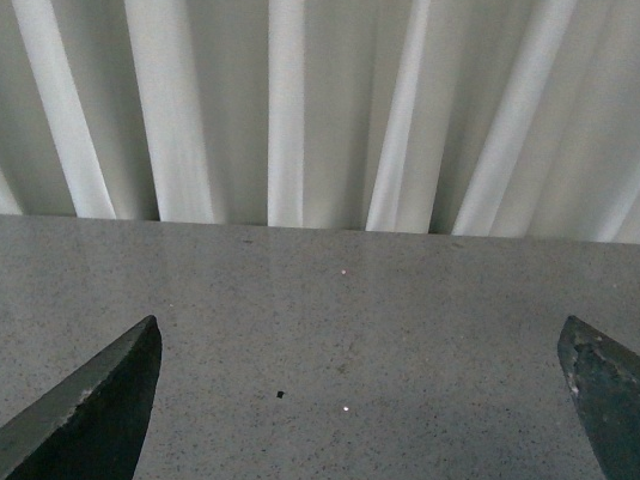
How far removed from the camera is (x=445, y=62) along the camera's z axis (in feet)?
1.69

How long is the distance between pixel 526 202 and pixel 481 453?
1.175ft

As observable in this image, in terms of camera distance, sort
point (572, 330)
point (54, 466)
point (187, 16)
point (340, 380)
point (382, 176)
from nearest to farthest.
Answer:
1. point (54, 466)
2. point (572, 330)
3. point (340, 380)
4. point (187, 16)
5. point (382, 176)

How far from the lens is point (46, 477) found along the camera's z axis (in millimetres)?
63

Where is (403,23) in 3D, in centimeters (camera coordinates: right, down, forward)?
(9.2, -23.8, 52.2)

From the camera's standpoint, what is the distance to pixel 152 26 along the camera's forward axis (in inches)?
19.63

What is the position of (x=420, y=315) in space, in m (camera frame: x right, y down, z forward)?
(0.108, 0.081, 0.518)

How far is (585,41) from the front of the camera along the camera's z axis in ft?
1.65

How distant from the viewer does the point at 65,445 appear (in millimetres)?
66

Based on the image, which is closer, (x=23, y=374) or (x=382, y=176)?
(x=23, y=374)

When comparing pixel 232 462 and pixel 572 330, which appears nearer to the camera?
pixel 572 330

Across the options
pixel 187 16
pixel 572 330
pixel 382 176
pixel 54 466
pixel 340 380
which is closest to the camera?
pixel 54 466

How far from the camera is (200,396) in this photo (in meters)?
0.42

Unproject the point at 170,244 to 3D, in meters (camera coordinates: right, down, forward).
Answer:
(-0.196, 0.006, 0.623)

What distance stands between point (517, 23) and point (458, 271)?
0.29m

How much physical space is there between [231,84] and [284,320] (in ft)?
0.96

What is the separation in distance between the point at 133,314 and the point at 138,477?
0.628ft

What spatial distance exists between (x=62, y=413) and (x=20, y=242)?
0.66 m

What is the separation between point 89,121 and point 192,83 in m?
0.14

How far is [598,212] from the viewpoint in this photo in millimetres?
648

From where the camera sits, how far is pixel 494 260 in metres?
0.61

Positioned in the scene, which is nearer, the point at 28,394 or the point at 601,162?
the point at 28,394

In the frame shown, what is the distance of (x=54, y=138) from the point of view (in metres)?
0.60
